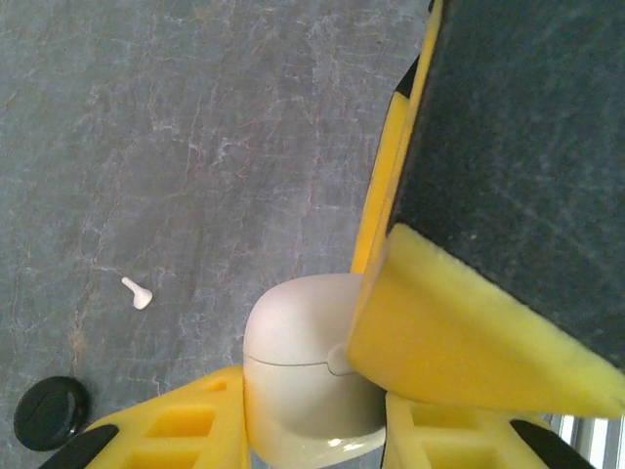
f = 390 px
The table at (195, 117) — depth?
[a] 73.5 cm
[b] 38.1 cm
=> [b]
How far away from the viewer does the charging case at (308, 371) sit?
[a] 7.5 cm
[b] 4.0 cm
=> [a]
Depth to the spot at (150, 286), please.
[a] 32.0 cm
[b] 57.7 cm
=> [a]
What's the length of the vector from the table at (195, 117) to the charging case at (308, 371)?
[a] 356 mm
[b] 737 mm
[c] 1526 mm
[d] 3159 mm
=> [a]
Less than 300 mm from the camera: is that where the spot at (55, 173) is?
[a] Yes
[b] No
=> [b]
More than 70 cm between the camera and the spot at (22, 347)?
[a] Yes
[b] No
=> [b]
